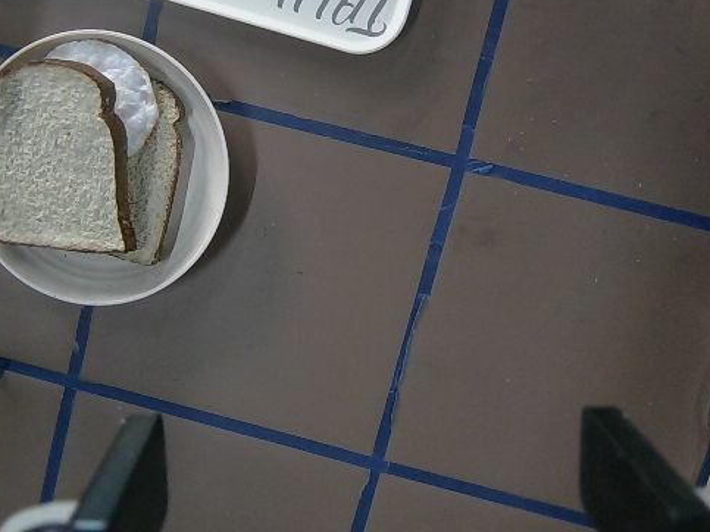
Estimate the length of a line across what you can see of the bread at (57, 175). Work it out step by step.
Real size ≈ 13.3 cm
Endpoints: (46, 60), (65, 249)
Size in pixels = √((65 − 46)² + (249 − 60)²) = 190 px
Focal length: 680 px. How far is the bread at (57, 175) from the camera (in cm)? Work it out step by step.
Depth = focal length × real size / size in pixels = 680 × 13.3 / 190 = 47.6 cm
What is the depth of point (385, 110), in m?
0.497
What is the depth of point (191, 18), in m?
0.502
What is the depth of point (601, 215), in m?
0.492
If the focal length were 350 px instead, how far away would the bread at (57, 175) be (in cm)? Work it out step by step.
Depth = focal length × real size / size in pixels = 350 × 13.3 / 190 = 24.5 cm
